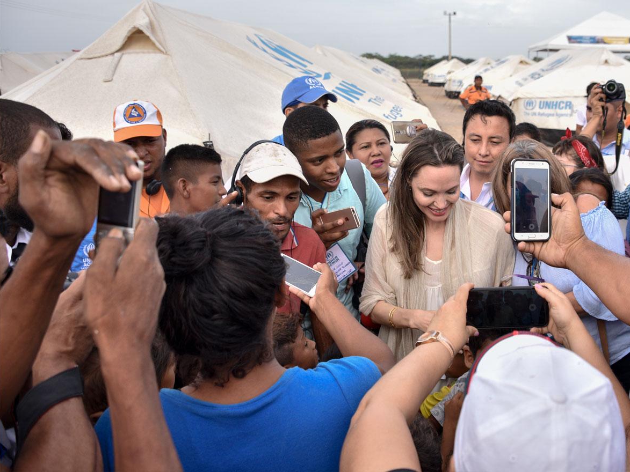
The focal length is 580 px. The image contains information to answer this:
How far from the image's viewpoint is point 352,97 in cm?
1070

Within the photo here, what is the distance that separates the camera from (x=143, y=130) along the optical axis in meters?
3.71

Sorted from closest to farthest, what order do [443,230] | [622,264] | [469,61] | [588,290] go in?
1. [622,264]
2. [588,290]
3. [443,230]
4. [469,61]

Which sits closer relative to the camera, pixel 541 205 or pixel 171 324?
pixel 171 324

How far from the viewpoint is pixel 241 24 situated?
41.9 ft

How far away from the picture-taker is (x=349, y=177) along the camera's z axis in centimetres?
362

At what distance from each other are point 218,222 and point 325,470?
0.71 metres

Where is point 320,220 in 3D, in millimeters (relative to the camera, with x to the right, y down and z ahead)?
(29, -84, 3039)

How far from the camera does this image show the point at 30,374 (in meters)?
1.43

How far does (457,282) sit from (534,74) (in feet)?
59.2

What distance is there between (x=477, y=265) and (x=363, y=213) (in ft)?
3.31

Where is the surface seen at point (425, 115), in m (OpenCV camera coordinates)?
(2.37, -2.61, 12.38)

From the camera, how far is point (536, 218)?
226cm

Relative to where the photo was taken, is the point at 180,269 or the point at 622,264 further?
the point at 622,264

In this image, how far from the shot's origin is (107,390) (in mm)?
1109

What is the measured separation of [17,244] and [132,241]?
141cm

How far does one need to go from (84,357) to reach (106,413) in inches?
6.5

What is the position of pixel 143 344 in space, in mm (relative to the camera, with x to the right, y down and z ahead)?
(-329, 208, 1107)

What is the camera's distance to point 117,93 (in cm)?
752

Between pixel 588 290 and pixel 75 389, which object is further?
pixel 588 290

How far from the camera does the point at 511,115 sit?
13.0 feet

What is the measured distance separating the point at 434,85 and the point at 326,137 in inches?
2090

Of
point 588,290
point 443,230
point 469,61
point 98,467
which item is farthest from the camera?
point 469,61
